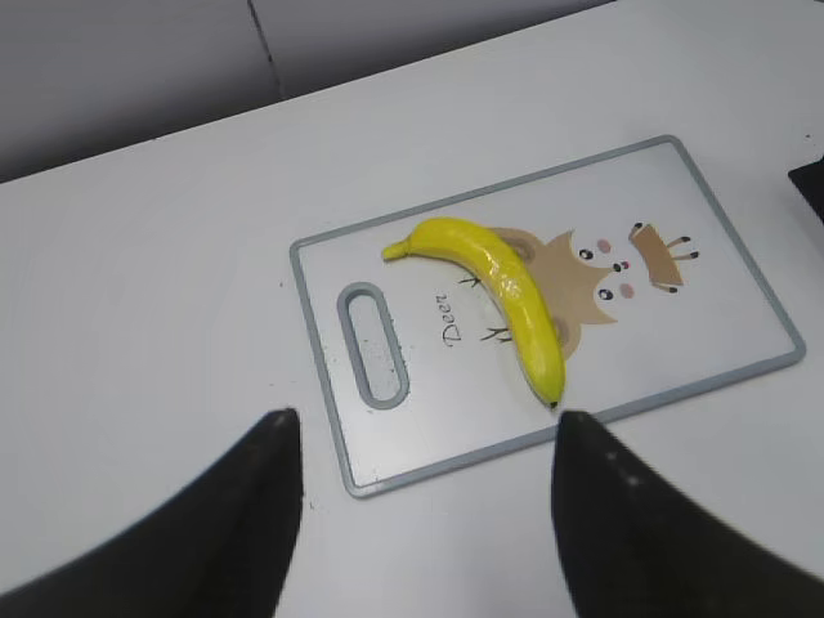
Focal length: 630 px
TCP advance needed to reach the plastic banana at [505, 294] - 35.9 cm.
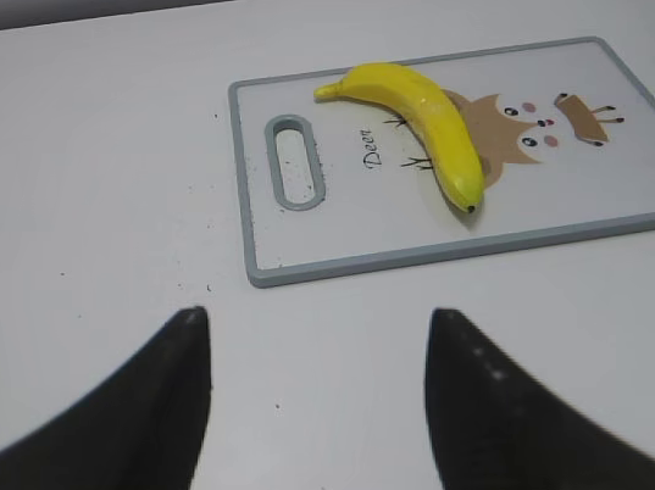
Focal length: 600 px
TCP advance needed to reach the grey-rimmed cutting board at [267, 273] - 26.8 cm.
